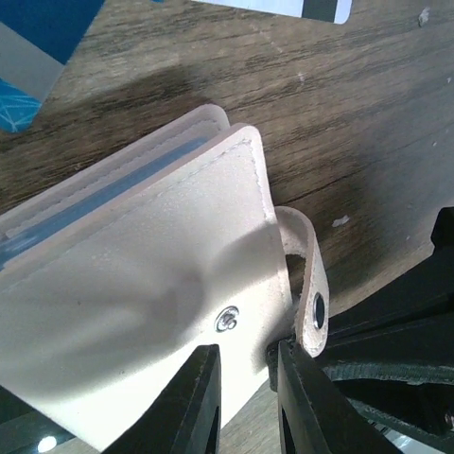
sideways and up-down fingertip shift to the grey Vip card at <337, 16>: 2.5 centimetres to the right; 8.3 centimetres up
